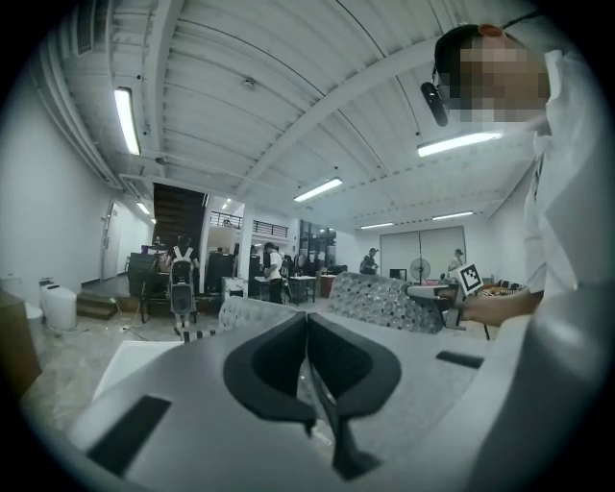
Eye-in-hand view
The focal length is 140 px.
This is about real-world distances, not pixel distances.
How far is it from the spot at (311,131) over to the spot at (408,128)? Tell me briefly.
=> Approximately 1.26 m.
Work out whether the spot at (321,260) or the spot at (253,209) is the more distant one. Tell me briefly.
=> It would be the spot at (321,260).
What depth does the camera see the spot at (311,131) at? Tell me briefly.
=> 1.63 m or so.
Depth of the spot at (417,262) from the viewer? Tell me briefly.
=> About 4.38 m from the camera.
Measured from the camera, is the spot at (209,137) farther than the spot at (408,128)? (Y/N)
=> Y
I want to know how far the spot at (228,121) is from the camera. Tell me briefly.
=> Around 1.40 m.
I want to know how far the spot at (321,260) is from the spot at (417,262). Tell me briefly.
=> Best guess: 3.56 m.
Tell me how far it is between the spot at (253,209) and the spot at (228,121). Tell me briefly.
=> Looks like 2.18 m.
